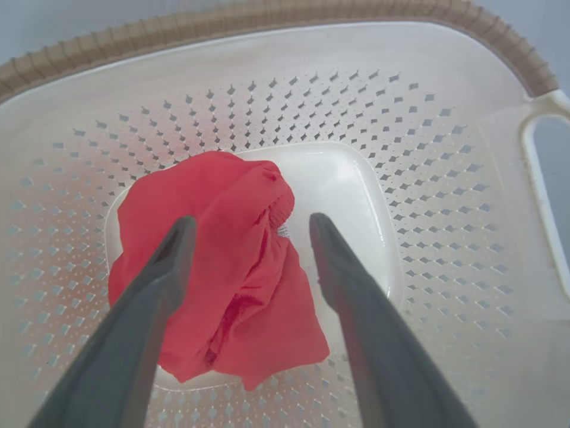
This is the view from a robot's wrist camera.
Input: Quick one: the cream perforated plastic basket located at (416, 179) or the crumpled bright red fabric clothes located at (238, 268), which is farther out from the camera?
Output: The cream perforated plastic basket.
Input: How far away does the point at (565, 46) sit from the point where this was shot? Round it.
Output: 0.34m.
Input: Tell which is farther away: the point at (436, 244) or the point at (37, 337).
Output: The point at (436, 244).
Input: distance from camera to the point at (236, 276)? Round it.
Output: 0.16m.
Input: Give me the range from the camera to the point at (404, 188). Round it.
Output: 0.27m.
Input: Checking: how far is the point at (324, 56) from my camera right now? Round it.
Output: 0.16m.
